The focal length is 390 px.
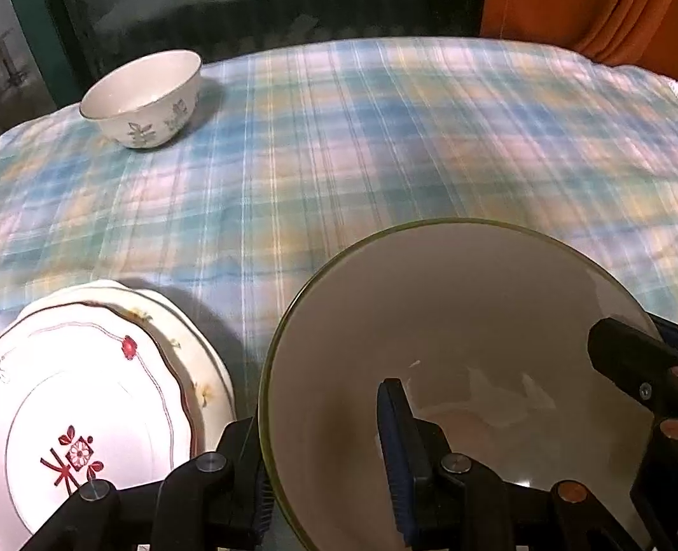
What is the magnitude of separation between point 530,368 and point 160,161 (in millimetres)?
343

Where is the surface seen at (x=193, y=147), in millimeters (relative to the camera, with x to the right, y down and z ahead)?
(-138, -123, 341)

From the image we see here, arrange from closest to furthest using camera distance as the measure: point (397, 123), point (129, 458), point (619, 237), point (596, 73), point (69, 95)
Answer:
point (129, 458) < point (619, 237) < point (397, 123) < point (596, 73) < point (69, 95)

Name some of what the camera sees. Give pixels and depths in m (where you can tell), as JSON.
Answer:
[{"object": "small bowl", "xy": [142, 100]}, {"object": "big bowl", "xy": [460, 390], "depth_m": 0.145}]

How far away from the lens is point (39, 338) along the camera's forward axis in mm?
182

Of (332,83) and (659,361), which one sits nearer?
(659,361)

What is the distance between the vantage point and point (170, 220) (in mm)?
289

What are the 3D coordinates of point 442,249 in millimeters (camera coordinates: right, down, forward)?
(38, -10, 140)

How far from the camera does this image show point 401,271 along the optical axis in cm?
14.1

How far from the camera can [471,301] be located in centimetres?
14.3

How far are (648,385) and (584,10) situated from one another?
1.978ft

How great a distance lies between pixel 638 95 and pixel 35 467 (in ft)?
2.697

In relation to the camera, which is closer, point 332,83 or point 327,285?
point 327,285

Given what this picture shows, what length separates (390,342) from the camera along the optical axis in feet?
0.472

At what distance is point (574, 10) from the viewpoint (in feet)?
1.324

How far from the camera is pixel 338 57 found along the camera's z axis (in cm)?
42.6

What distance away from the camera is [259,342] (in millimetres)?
232
